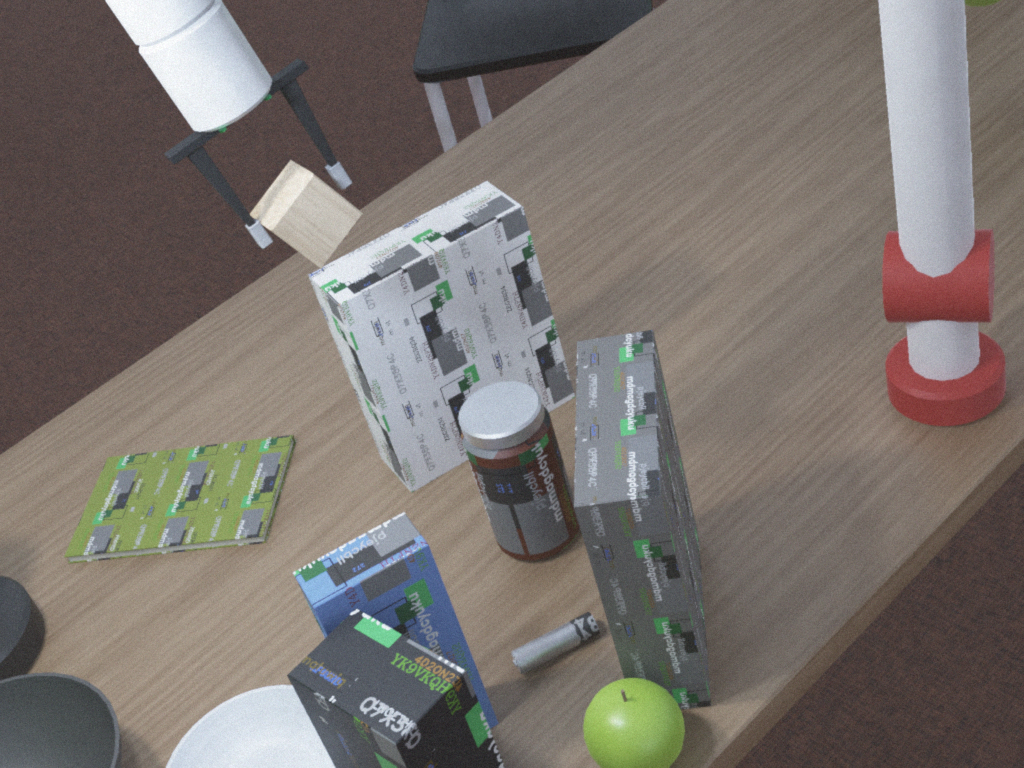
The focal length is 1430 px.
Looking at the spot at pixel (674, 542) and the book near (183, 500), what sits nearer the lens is the spot at pixel (674, 542).
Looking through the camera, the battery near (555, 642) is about 104 cm away.
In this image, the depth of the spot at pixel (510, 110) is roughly 171 cm.
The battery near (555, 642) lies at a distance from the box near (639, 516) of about 21 cm.
